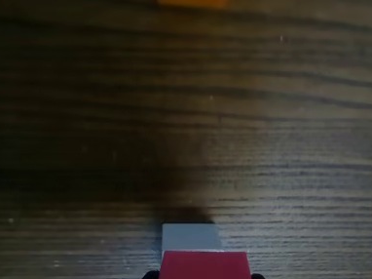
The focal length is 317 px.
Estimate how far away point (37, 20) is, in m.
0.124
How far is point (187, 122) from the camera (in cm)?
14.0
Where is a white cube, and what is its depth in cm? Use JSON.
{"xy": [189, 237], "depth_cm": 14.2}
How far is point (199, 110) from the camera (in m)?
0.139
